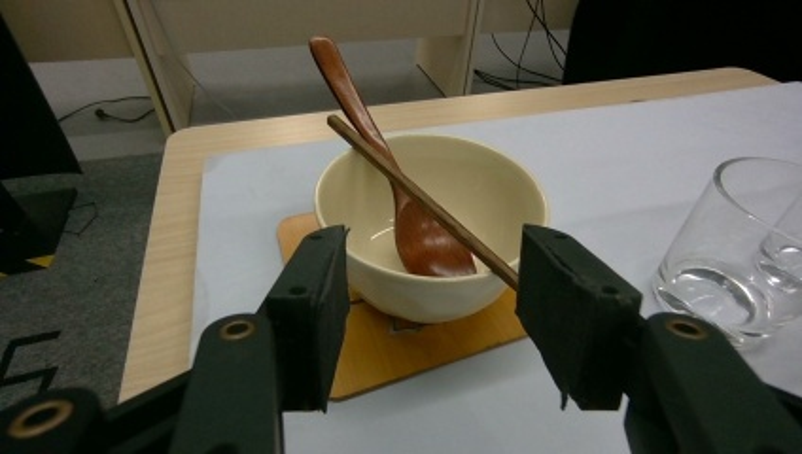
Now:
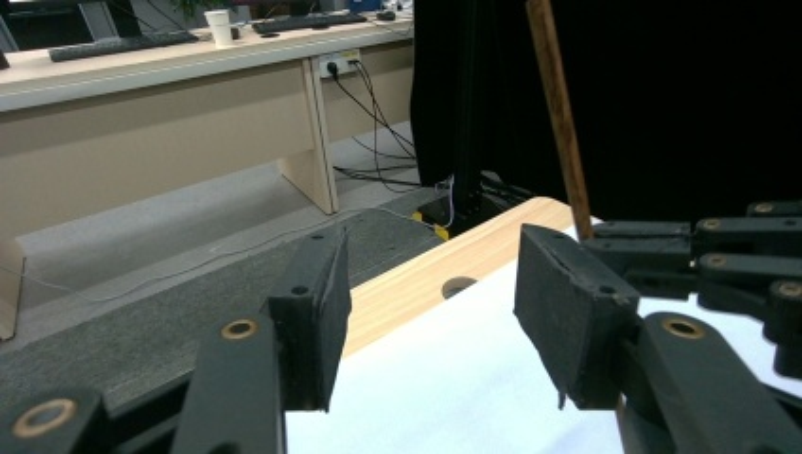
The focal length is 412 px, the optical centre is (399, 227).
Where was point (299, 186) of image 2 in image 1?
[433, 77]
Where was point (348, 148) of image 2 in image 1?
[488, 54]
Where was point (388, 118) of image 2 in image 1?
[549, 19]
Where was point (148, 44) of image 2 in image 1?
out of view
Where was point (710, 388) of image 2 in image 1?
on the gripper
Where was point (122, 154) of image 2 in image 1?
out of view
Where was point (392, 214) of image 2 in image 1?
hidden
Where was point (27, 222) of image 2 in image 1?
[216, 40]
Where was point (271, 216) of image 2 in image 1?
[402, 98]
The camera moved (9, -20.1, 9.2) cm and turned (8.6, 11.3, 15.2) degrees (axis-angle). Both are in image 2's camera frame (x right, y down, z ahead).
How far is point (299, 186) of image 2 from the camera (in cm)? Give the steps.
Same point in image 1: (433, 77)
Lens distortion: small
With the camera's turn undone = (433, 77) rotated by (-8.6, -11.3, -15.2) degrees = (321, 149)
Disparity in y = 149 - 186 = -37 px
Pixels from centre = 149 - 227 = -78 px
Depth = (focal length · move down - pixels from centre · move ahead) / disparity = (412 · (-20.1) - (-78) · 9.2) / (-37) = (-8281.2 - (-717.6)) / (-37) = -7563.6 / (-37) = 204.4 cm
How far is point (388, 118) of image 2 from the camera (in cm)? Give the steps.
Same point in image 1: (549, 19)
Lens distortion: small
With the camera's turn undone = (549, 19) rotated by (-8.6, -11.3, -15.2) degrees = (411, 79)
Disparity in y = 79 - 118 = -39 px
Pixels from centre = 79 - 227 = -148 px
Depth = (focal length · move down - pixels from centre · move ahead) / disparity = (412 · (-20.1) - (-148) · 9.2) / (-39) = (-8281.2 - (-1361.6)) / (-39) = -6919.6 / (-39) = 177.4 cm
